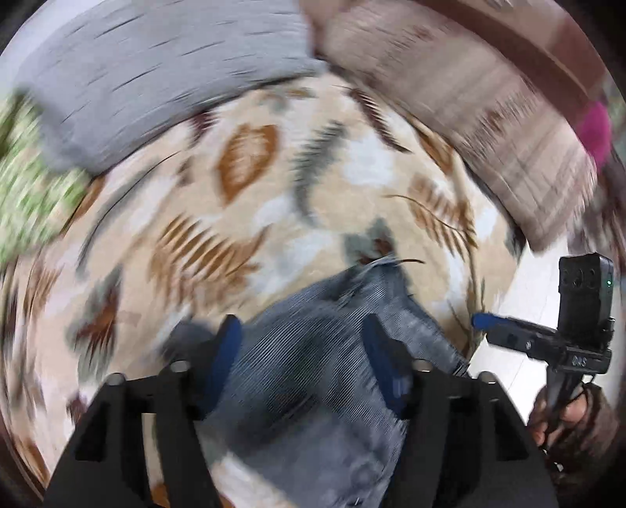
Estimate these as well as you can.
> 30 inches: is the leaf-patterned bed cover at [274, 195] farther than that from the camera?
no
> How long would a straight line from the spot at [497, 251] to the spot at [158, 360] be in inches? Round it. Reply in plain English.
~20 inches
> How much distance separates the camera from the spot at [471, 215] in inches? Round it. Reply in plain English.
Its depth is about 12 inches.
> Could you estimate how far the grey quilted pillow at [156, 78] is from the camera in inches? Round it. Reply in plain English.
Roughly 11 inches.
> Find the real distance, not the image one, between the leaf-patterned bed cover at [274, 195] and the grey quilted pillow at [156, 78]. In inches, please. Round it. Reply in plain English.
Somewhere around 12 inches.
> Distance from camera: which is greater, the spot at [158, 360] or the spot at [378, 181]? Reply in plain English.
the spot at [378, 181]
